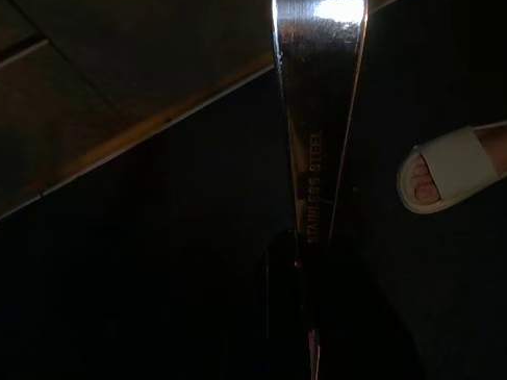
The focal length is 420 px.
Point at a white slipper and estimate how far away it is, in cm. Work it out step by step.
Location: (460, 165)
Edges: (450, 133), (479, 190)
Size in pixels = √((479 − 450)² + (190 − 133)²) = 64 px
Physical size ≈ 10.1 cm
Depth = focal length × physical size ÷ size in pixels = 420 × 10.1 ÷ 64 = 66.3 cm
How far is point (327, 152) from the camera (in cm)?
7.9
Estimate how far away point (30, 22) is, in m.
0.41
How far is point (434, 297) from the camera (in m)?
0.65
